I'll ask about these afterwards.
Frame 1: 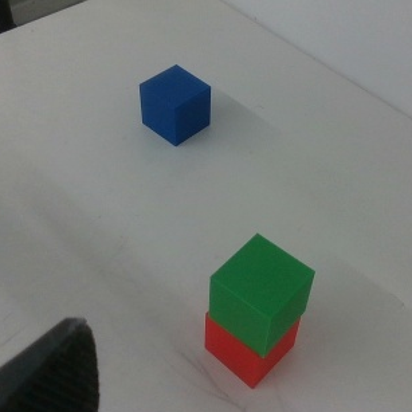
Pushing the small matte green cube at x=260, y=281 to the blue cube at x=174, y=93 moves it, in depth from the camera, farther
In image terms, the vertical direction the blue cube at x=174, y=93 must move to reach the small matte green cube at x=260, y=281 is down.
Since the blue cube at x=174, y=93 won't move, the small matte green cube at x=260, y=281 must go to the left in the image to meet it.
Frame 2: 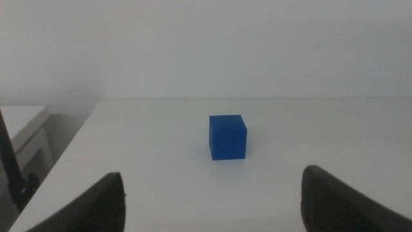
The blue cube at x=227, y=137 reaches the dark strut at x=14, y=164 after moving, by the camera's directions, 335mm to the left, 46mm down and 47mm forward.
